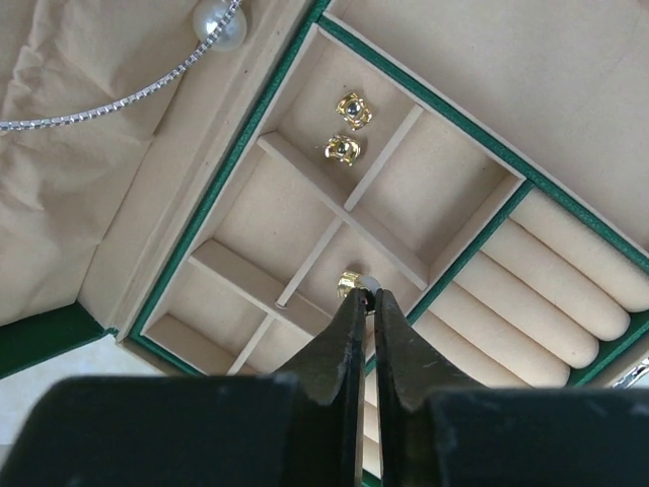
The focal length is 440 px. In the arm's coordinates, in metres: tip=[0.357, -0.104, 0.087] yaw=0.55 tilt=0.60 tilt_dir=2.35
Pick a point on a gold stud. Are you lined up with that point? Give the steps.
Gold stud: pixel (353, 109)
Going straight down, the gripper lands at: (381, 274)
Offset right in the image: about -0.010 m
Offset up in the image: about 0.062 m
Image right, in the arm's axes = (cos(yaw), sin(yaw)) = (cos(0.55), sin(0.55)) = (0.853, 0.523)
Image up, in the arm's axes = (-sin(yaw), cos(yaw)) = (-0.523, 0.853)
Move = offset right * image right + offset up * image up = -0.010 * (0.853, 0.523) + 0.062 * (-0.523, 0.853) = (-0.041, 0.048) m
Target = tip + move = (0.357, -0.104) + (-0.041, 0.048) = (0.316, -0.056) m
Distance to move = sqrt((-0.041)^2 + 0.048^2) = 0.063 m
Lined up (within 0.02 m)? 0.063 >= 0.02, so no
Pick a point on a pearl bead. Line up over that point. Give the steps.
Pearl bead: pixel (204, 29)
Going straight down, the gripper lands at: (381, 274)
Offset right in the image: about -0.047 m
Offset up in the image: about 0.084 m
Image right, in the arm's axes = (cos(yaw), sin(yaw)) = (cos(0.55), sin(0.55)) = (0.853, 0.523)
Image up, in the arm's axes = (-sin(yaw), cos(yaw)) = (-0.523, 0.853)
Move = offset right * image right + offset up * image up = -0.047 * (0.853, 0.523) + 0.084 * (-0.523, 0.853) = (-0.084, 0.047) m
Target = tip + move = (0.357, -0.104) + (-0.084, 0.047) = (0.273, -0.057) m
Distance to move = sqrt((-0.084)^2 + 0.047^2) = 0.096 m
Already lined up (within 0.02 m)? 0.096 >= 0.02, so no
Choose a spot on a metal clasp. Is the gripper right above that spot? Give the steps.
Metal clasp: pixel (634, 374)
Going straight down, the gripper lands at: (381, 274)
Offset right in the image: about 0.097 m
Offset up in the image: about -0.033 m
Image right, in the arm's axes = (cos(yaw), sin(yaw)) = (cos(0.55), sin(0.55)) = (0.853, 0.523)
Image up, in the arm's axes = (-sin(yaw), cos(yaw)) = (-0.523, 0.853)
Move = offset right * image right + offset up * image up = 0.097 * (0.853, 0.523) + (-0.033) * (-0.523, 0.853) = (0.100, 0.023) m
Target = tip + move = (0.357, -0.104) + (0.100, 0.023) = (0.457, -0.081) m
Distance to move = sqrt(0.100^2 + 0.023^2) = 0.103 m
Lined up (within 0.02 m)? 0.103 >= 0.02, so no
